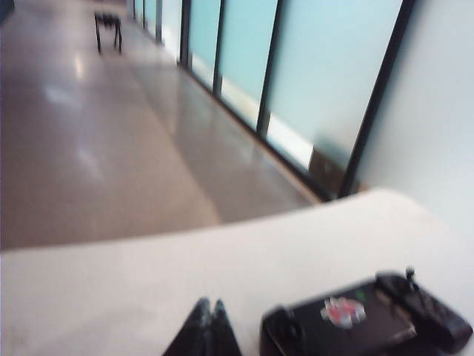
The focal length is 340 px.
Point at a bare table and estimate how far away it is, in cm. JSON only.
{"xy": [148, 282], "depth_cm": 40.2}
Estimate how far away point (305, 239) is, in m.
0.529
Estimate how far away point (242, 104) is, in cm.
292.5
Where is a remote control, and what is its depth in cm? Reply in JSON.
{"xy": [363, 323], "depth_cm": 35.4}
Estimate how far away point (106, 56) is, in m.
4.033
